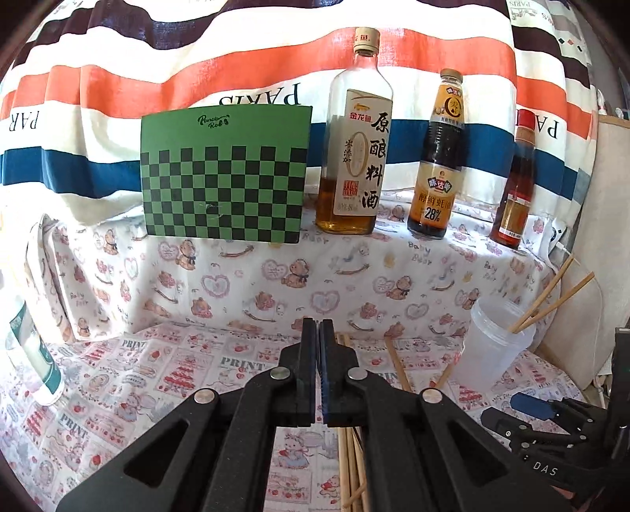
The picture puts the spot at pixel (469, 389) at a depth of 9.3 in.
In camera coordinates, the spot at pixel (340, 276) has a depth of 11.0 in.
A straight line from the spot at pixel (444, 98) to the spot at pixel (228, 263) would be 13.5 in long.
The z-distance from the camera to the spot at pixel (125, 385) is 7.4 in.
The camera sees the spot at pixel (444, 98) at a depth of 8.9 in.
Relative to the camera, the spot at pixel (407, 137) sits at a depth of 11.0 in.
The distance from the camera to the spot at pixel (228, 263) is 10.2 in.
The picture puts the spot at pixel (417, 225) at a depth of 12.1 in.
